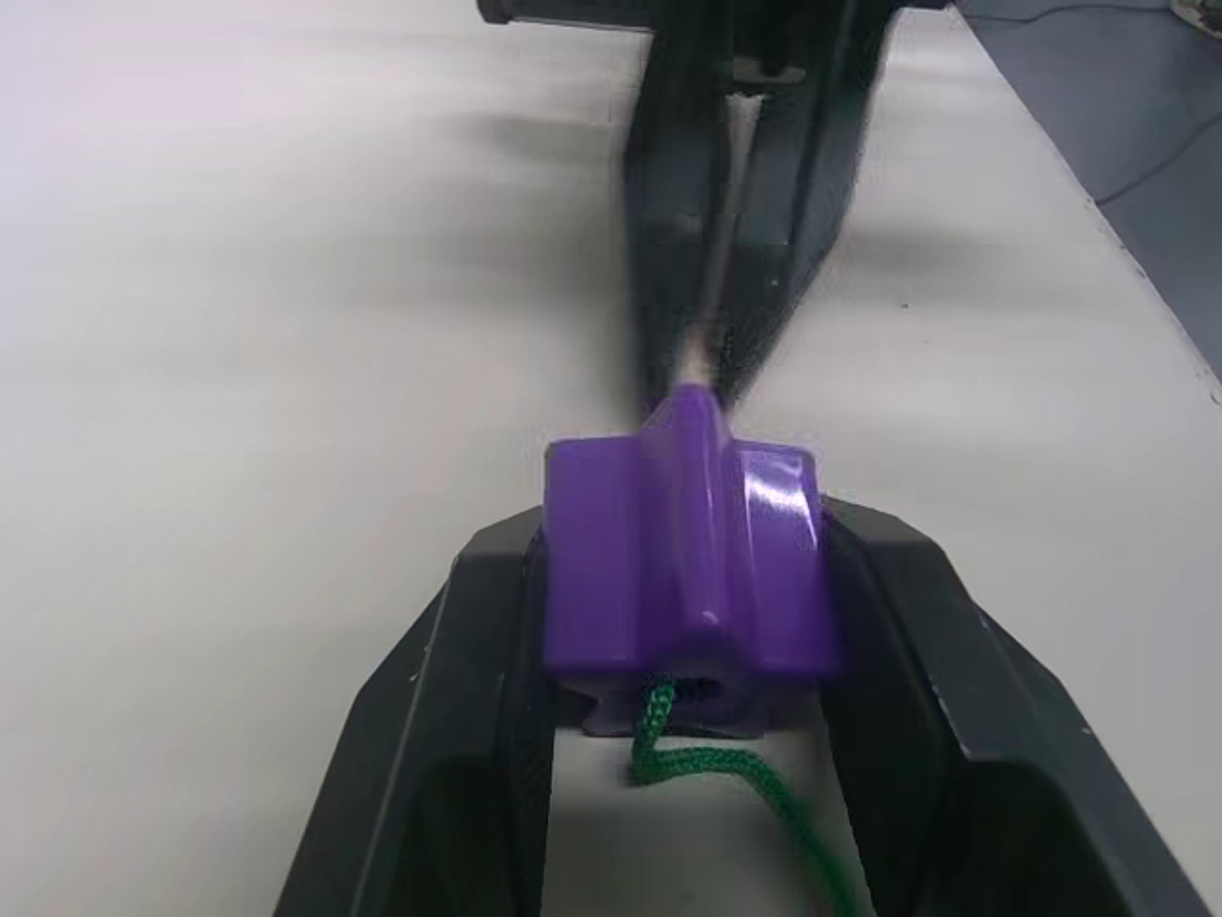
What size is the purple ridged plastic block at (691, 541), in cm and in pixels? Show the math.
Actual size ~ 3.9 cm
Edges: (691, 386), (691, 728)
Size in the image = 728 - 386 = 342 px
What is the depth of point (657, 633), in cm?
7.2
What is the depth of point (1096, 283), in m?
0.141
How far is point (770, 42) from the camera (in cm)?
11.7
